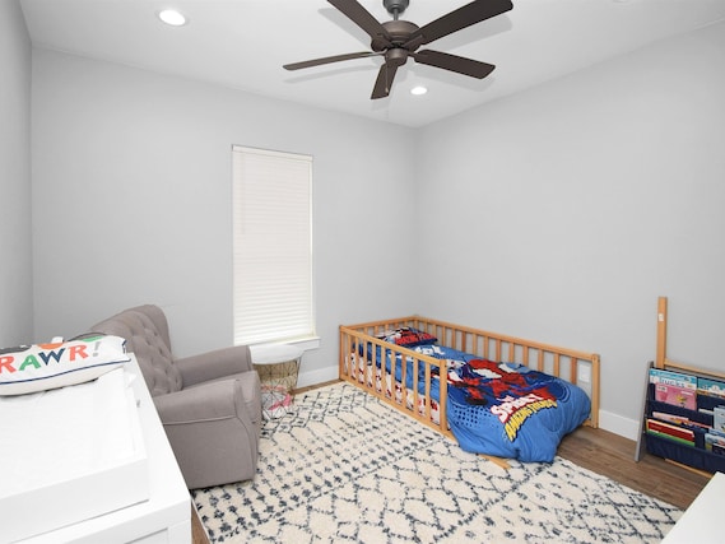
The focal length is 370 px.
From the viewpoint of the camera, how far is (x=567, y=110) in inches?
114

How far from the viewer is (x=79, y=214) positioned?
2427mm

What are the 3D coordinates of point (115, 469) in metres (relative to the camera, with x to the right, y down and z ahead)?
(-0.47, 0.38, 0.70)

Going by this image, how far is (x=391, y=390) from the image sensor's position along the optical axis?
3.09 metres

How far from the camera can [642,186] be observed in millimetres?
2550

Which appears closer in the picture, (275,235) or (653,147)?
(653,147)

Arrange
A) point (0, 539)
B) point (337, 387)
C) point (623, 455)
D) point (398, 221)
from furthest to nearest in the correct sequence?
point (398, 221) → point (337, 387) → point (623, 455) → point (0, 539)

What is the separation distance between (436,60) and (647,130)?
1.64 metres

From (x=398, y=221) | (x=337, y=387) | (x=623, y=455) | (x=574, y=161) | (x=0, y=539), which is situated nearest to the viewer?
(x=0, y=539)

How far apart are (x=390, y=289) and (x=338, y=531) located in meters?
2.55

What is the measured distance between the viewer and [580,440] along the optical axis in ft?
8.63

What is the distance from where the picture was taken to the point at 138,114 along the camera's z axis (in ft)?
8.60

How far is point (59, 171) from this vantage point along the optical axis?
235 centimetres

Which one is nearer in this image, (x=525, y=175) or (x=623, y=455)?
(x=623, y=455)

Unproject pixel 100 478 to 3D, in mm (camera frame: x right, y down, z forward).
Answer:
(-496, 389, 686)

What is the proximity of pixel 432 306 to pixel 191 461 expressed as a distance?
9.18 feet

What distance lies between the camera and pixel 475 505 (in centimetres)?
194

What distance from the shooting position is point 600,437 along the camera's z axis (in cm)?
267

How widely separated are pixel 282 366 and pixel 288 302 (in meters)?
0.57

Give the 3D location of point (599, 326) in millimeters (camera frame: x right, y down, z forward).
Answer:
(1720, 398, 2793)

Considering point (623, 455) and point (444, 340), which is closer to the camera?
point (623, 455)

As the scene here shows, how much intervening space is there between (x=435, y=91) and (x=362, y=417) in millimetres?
2708

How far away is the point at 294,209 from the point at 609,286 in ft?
8.36
